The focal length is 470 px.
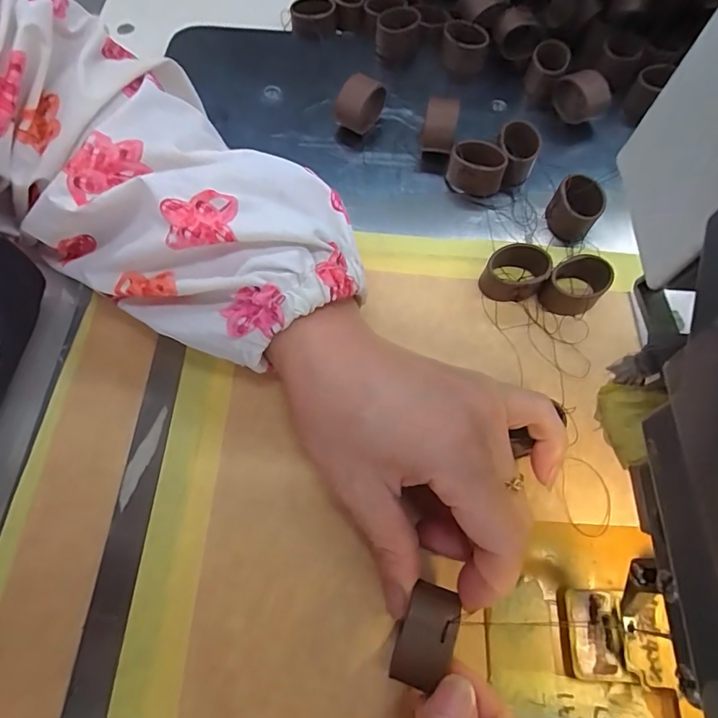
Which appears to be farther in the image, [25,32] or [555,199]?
[555,199]

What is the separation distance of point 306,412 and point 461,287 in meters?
0.115

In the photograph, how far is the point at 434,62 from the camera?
12.53 inches

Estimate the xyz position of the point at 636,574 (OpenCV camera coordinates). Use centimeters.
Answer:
(8.8, 6.9, 14.8)

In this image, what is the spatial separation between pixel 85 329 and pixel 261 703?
17.8cm

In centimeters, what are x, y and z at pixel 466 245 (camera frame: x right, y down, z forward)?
(5.7, -6.1, 24.9)

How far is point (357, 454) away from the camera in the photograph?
16.3 cm

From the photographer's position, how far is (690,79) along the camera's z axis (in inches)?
4.30

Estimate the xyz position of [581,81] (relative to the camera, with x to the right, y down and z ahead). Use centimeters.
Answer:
(13.6, -17.0, 28.5)

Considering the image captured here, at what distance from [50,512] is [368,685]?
5.67 inches

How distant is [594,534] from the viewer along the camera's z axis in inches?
7.61

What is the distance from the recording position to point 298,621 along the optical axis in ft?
0.586

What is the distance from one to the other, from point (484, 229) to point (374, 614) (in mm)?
204

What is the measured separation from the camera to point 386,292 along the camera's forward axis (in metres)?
0.236

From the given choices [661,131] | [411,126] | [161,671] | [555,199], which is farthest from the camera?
[411,126]

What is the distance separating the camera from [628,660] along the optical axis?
0.546 ft

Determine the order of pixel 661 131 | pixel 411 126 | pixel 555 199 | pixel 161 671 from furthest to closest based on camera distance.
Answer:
pixel 411 126, pixel 555 199, pixel 161 671, pixel 661 131

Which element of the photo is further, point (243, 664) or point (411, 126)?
point (411, 126)

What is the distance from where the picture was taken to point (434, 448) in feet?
0.489

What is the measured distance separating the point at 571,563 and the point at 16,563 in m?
0.222

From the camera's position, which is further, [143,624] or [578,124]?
[578,124]

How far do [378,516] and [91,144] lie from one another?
0.589ft

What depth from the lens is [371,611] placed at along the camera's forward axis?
180 millimetres
